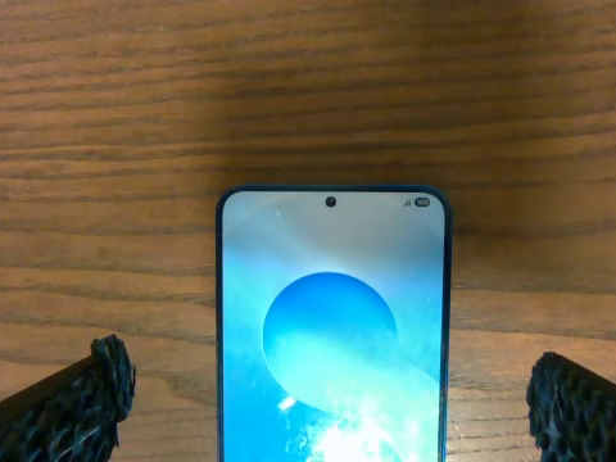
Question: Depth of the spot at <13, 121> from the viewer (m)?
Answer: From where the picture was taken, the spot at <13, 121> is about 0.155 meters away.

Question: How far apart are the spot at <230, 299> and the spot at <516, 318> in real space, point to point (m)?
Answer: The segment joining the spot at <230, 299> and the spot at <516, 318> has a length of 0.095 meters.

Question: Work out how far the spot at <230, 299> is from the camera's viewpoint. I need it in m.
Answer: In camera coordinates, the spot at <230, 299> has a depth of 0.137 meters.

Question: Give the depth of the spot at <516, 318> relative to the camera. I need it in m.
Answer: The spot at <516, 318> appears at a camera distance of 0.134 meters.

